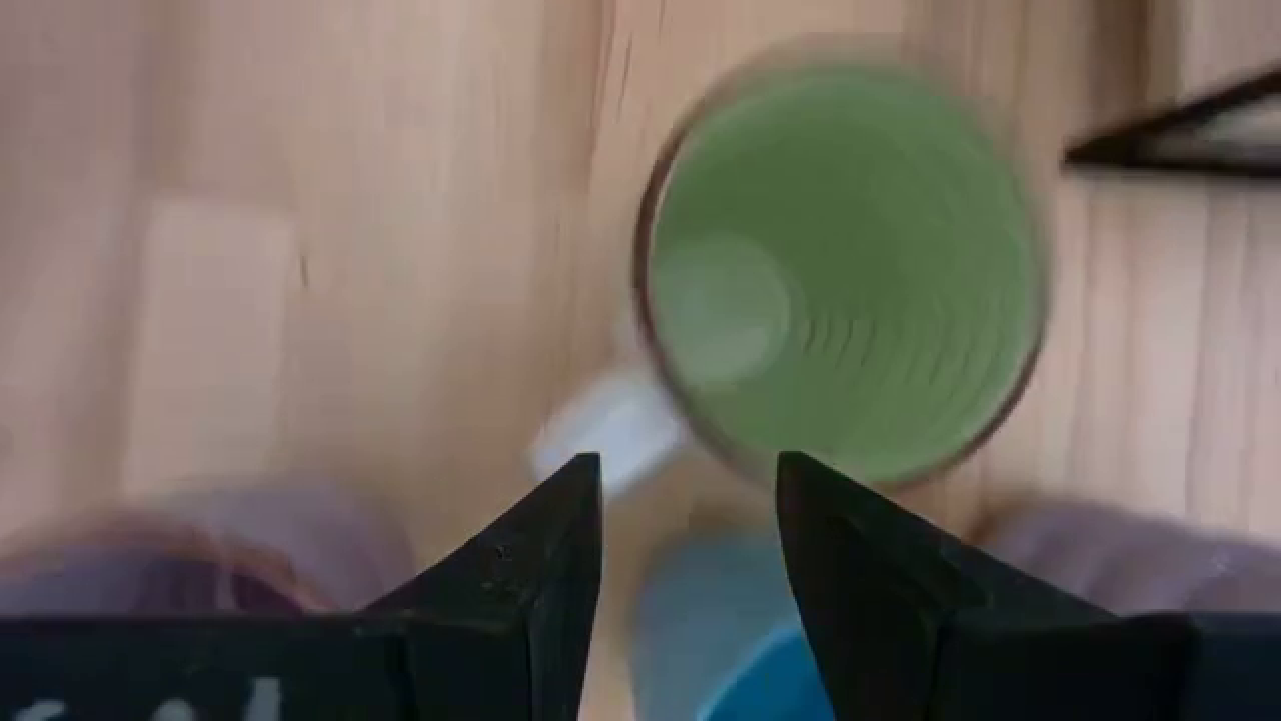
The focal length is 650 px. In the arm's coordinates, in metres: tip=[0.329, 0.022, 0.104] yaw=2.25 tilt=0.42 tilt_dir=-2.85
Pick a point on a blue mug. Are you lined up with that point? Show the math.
Blue mug: at (705, 621)
Where the gripper would land: (610, 429)
Gap right in the image ≈ 0.017 m
Gap up in the image ≈ -0.044 m
Image right, in the arm's axes = (cos(yaw), sin(yaw)) = (cos(2.25), sin(2.25)) = (-0.628, 0.778)
Image up, in the arm's axes = (-sin(yaw), cos(yaw)) = (-0.778, -0.628)
Move = gap right × image right + gap up × image up = 0.017 × (-0.628, 0.778) + (-0.044) × (-0.778, -0.628) = (0.024, 0.041) m
New position = tip + move = (0.329, 0.022) + (0.024, 0.041) = (0.353, 0.063) m
Distance to move = √(0.024² + 0.041²) = 0.048 m
Lined up (within 0.02 m)? 0.048 ≥ 0.02, so no
